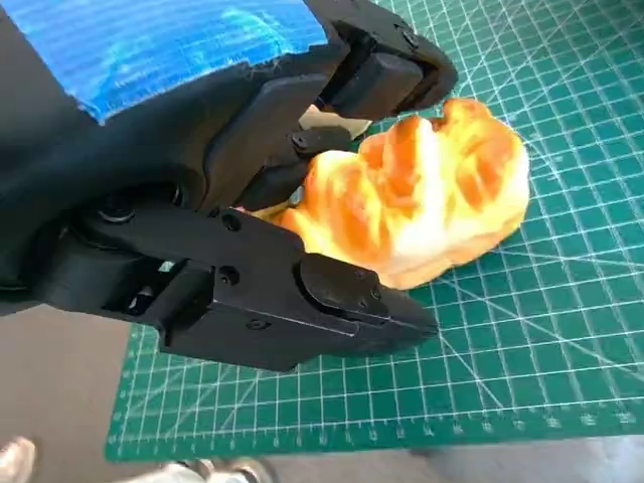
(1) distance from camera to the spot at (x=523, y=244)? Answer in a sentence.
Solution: Measured from the camera, the spot at (x=523, y=244) is 0.152 metres away.
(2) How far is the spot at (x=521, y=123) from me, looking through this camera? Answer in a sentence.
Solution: The spot at (x=521, y=123) sits 0.176 metres from the camera.
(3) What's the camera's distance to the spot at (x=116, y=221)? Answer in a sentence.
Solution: The camera's distance to the spot at (x=116, y=221) comes out to 0.061 metres.
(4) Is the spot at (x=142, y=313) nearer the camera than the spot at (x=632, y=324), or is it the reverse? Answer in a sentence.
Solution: Of the spot at (x=142, y=313) and the spot at (x=632, y=324), the shallower in depth is the spot at (x=142, y=313).
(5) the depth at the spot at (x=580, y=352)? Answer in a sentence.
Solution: Measured from the camera, the spot at (x=580, y=352) is 0.128 metres away.
